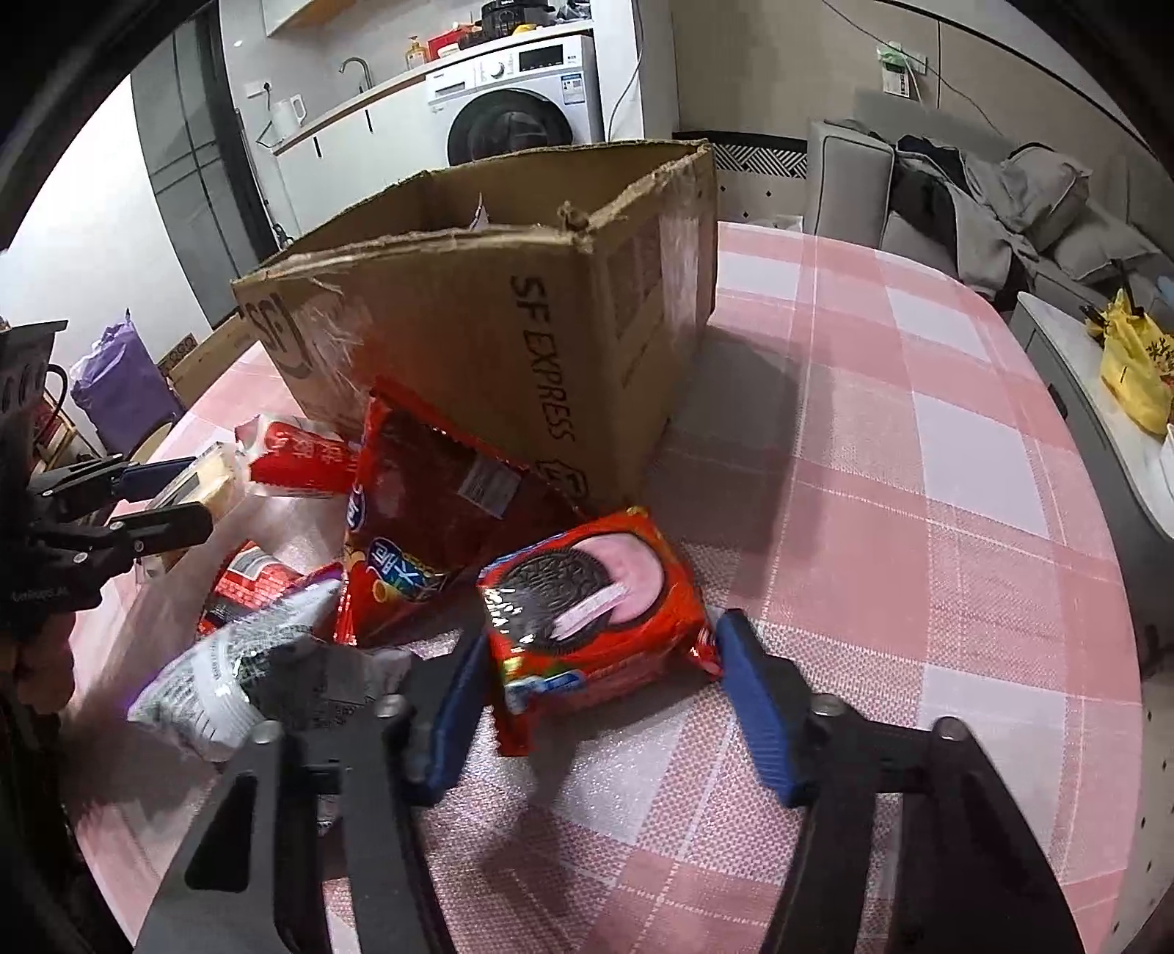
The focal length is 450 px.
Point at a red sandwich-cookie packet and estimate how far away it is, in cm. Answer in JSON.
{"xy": [588, 610], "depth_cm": 11.7}
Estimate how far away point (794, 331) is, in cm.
26.2
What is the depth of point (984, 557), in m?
0.15
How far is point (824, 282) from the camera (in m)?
0.31
